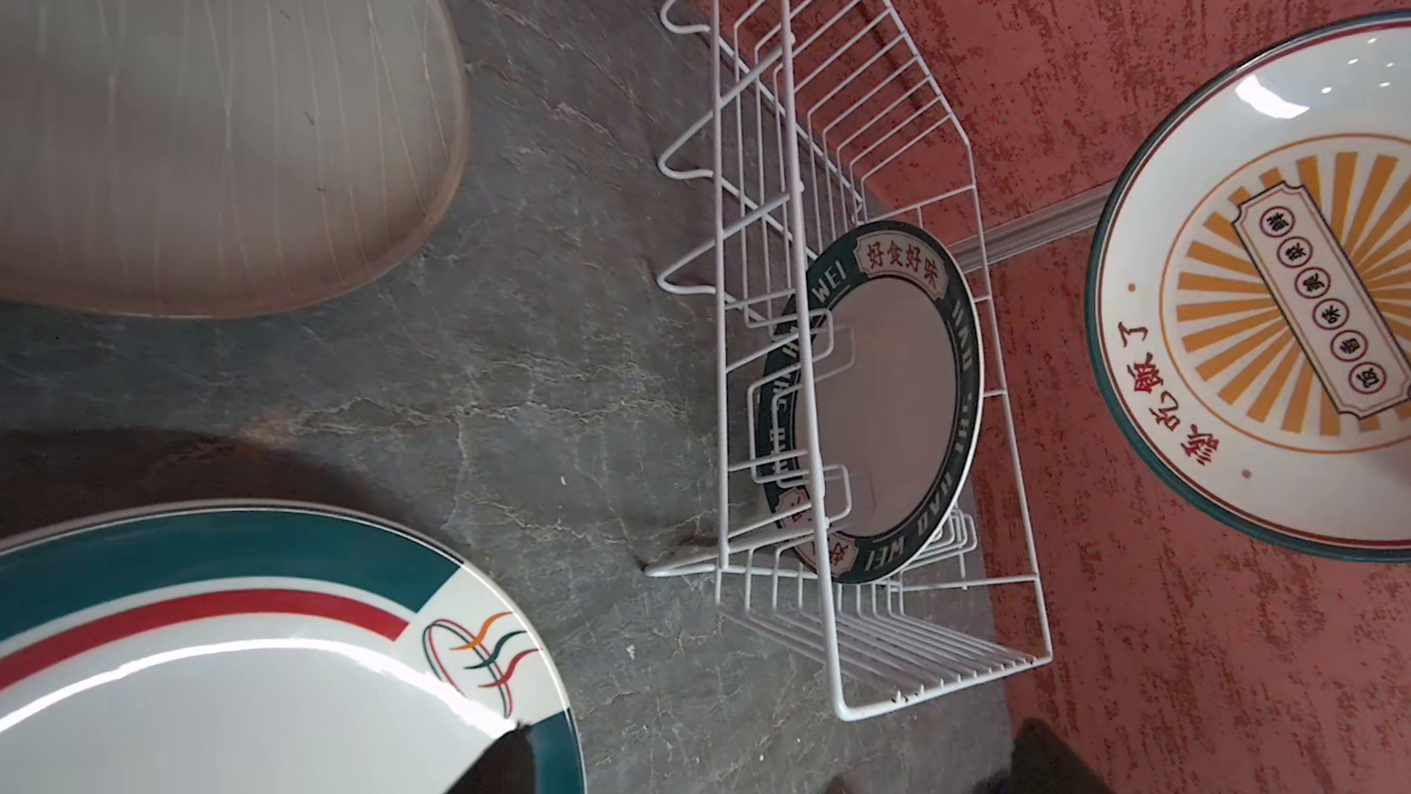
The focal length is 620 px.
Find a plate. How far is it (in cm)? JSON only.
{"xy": [1348, 288], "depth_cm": 26.1}
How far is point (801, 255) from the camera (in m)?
0.262
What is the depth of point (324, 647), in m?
0.178
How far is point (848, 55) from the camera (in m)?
0.552
